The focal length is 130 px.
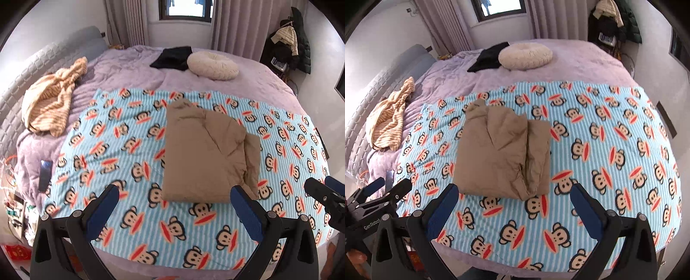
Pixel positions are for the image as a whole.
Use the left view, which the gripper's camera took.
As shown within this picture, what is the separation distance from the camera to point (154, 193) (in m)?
0.394

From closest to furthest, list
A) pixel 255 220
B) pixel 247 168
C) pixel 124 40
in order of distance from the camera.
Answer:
pixel 255 220
pixel 247 168
pixel 124 40

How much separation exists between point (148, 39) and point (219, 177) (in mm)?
2025

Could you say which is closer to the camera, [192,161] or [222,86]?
[192,161]

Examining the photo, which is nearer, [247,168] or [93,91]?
[247,168]

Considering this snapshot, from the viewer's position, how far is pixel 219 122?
384 millimetres

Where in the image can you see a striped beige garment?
[49,107]

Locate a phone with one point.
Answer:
(45, 175)

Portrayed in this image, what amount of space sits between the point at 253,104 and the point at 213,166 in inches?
21.21

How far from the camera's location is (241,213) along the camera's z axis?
0.273 ft

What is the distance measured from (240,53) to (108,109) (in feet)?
6.176

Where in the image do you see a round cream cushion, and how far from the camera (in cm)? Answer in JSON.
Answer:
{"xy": [212, 63], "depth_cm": 69.9}

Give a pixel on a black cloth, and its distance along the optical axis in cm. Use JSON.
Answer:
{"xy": [172, 57], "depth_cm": 85.3}

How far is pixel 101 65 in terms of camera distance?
869 millimetres

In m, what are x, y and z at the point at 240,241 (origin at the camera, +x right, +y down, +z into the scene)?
(0.196, 0.277, 0.278)

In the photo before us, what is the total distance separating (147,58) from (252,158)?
3.927 feet

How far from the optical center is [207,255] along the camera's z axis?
10.15 inches

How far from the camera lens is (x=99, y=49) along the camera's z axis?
1.016 m

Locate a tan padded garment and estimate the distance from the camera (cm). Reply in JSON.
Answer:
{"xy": [204, 155], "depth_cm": 34.6}

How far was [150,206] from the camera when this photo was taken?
367 millimetres

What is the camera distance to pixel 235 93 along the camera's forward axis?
68.0 cm

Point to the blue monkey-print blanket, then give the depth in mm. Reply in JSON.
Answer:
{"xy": [107, 140], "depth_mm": 510}

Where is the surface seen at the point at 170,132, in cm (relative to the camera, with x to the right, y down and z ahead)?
(-1.1, -4.8, 42.9)
